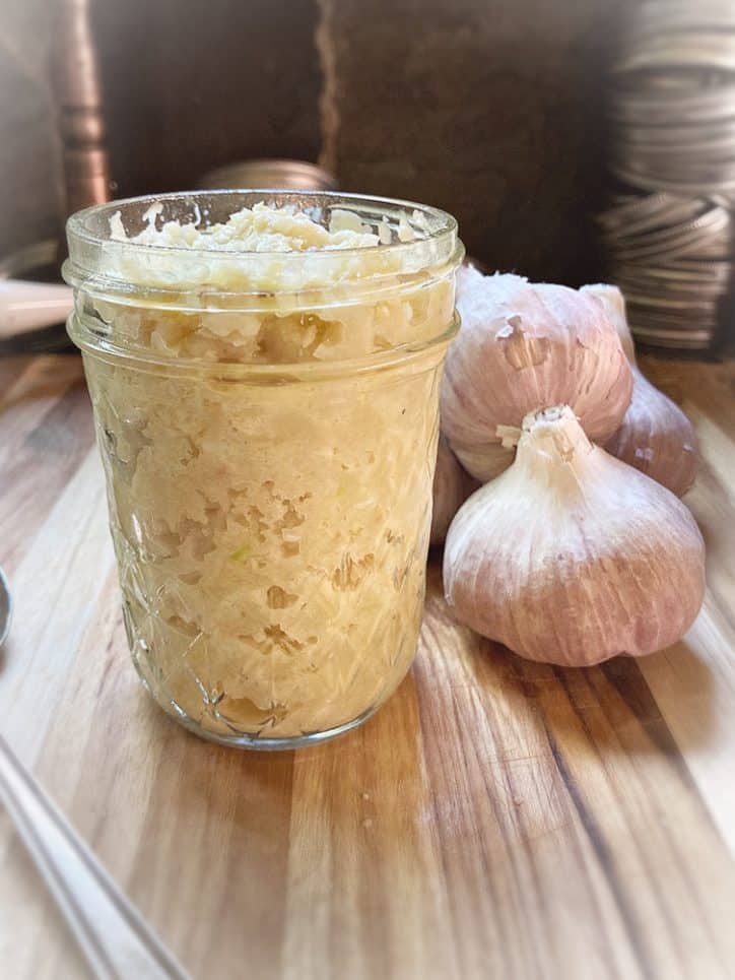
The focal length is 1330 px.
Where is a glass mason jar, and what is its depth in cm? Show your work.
Pixel: (267, 451)
Edges: (255, 191), (283, 743)
Size in the image = √((283 − 255)² + (743 − 191)²) = 553 px
Actual size ≈ 9.4 cm
Depth = focal length × actual size ÷ size in the image = 1330 × 9.4 ÷ 553 = 22.6 cm
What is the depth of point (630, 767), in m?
0.24
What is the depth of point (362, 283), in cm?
21.5
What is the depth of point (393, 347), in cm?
22.3
